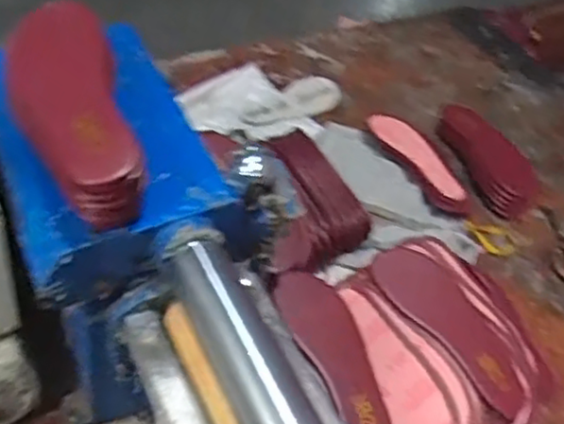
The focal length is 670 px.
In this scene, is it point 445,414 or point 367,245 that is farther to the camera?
point 367,245

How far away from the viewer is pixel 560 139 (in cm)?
133.7

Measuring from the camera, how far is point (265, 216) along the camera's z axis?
62.5 cm

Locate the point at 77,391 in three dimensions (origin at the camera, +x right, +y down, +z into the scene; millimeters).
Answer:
(-234, 206, 748)

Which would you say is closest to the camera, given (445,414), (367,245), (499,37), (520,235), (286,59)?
(445,414)

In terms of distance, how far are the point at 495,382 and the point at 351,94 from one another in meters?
0.74

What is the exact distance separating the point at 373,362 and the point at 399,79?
77.8 cm

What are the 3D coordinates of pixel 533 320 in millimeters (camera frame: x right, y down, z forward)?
(359, 156, 1004)

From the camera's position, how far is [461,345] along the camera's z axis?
77.6cm

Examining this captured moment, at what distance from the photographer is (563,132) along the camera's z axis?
1352mm

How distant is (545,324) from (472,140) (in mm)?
372

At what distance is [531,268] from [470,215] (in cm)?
12.0

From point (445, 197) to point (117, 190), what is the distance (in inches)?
28.58

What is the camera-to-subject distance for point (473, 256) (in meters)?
1.03

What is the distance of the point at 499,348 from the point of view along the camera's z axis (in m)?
0.79

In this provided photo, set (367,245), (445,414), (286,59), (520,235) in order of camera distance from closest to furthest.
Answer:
(445,414)
(367,245)
(520,235)
(286,59)

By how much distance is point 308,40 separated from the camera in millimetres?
1434

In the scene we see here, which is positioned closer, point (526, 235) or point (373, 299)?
point (373, 299)

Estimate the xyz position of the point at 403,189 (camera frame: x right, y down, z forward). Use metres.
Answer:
(0.196, -0.036, 1.115)

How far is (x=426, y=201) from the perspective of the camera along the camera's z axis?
1106 millimetres

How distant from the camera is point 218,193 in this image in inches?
22.61

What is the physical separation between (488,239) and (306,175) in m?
0.32

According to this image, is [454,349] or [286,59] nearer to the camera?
[454,349]
